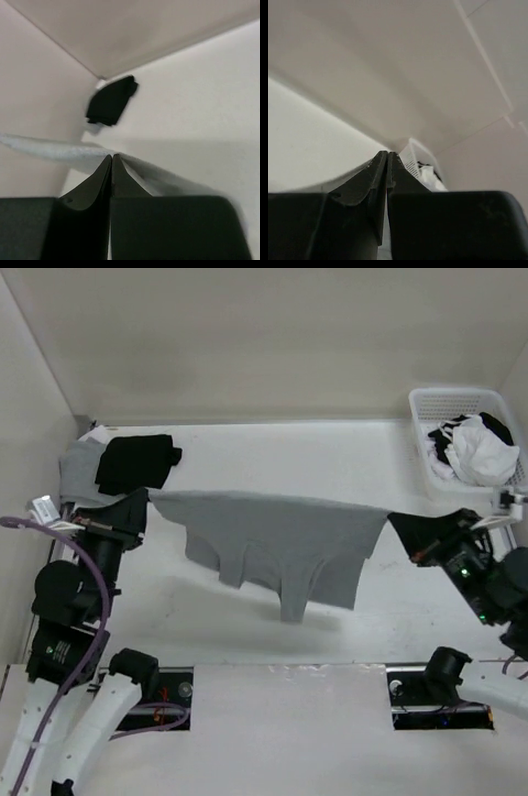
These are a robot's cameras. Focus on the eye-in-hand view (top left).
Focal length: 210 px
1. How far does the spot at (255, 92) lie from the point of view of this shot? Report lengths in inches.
19.5
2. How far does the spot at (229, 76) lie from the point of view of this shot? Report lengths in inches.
22.2
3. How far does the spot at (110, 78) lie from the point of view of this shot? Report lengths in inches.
40.7
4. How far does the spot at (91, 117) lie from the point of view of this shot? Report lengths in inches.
33.7
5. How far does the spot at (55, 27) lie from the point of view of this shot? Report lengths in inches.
33.6
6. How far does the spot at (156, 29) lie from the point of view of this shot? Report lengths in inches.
28.8
